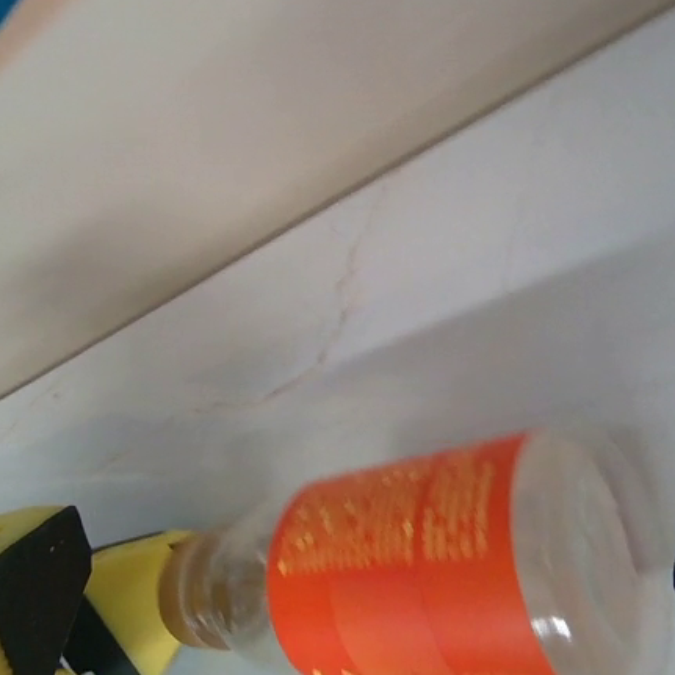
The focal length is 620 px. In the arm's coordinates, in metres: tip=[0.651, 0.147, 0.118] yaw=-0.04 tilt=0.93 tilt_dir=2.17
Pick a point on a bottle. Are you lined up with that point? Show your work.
Bottle: at (481, 567)
Going straight down, the gripper lands at: (502, 520)
Error right in the image ≈ -0.005 m
Error up in the image ≈ -0.009 m
Image right, in the arm's axes = (cos(yaw), sin(yaw)) = (cos(-0.04), sin(-0.04)) = (0.999, -0.040)
Image up, in the arm's axes = (-sin(yaw), cos(yaw)) = (0.040, 0.999)
Move = error right × image right + error up × image up = -0.005 × (0.999, -0.040) + (-0.009) × (0.040, 0.999) = (-0.005, -0.009) m
New position = tip + move = (0.651, 0.147) + (-0.005, -0.009) = (0.646, 0.138) m
Distance to move = √((-0.005)² + (-0.009)²) = 0.010 m
Lined up (within 0.02 m)? 0.010 < 0.02, so yes
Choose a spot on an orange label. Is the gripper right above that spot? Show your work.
Orange label: at (395, 592)
Going straight down, the gripper lands at: (502, 520)
Error right in the image ≈ -0.025 m
Error up in the image ≈ -0.016 m
Image right, in the arm's axes = (cos(yaw), sin(yaw)) = (cos(-0.04), sin(-0.04)) = (0.999, -0.040)
Image up, in the arm's axes = (-sin(yaw), cos(yaw)) = (0.040, 0.999)
Move = error right × image right + error up × image up = -0.025 × (0.999, -0.040) + (-0.016) × (0.040, 0.999) = (-0.026, -0.015) m
New position = tip + move = (0.651, 0.147) + (-0.026, -0.015) = (0.625, 0.132) m
Distance to move = √((-0.026)² + (-0.015)²) = 0.030 m
Lined up (within 0.02 m)? 0.030 ≥ 0.02, so no
